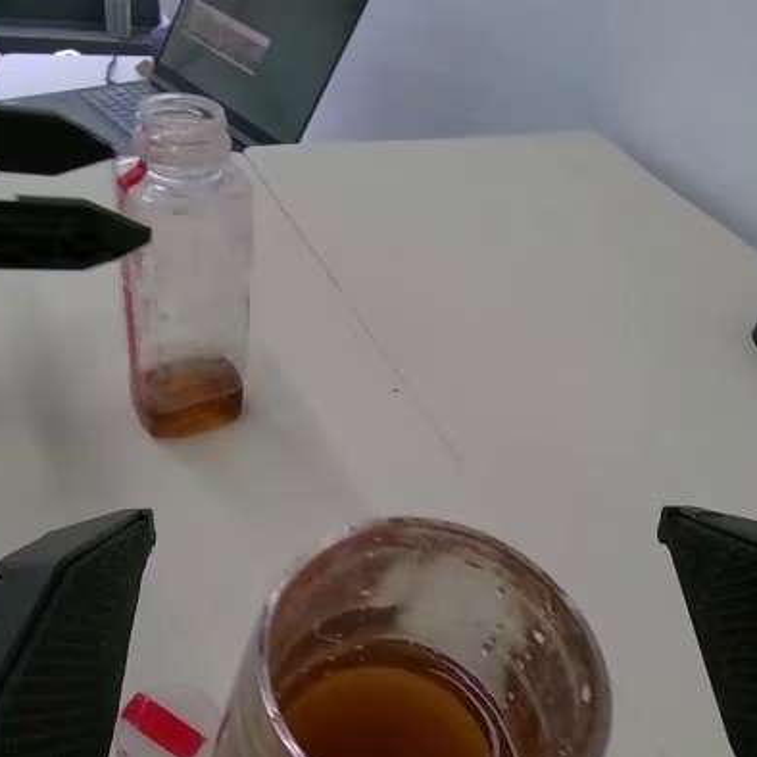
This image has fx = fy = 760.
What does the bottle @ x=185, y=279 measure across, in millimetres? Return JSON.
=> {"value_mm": 58}
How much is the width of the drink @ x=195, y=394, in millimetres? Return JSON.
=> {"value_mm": 56}
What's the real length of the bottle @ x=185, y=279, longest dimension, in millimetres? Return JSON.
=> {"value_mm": 162}
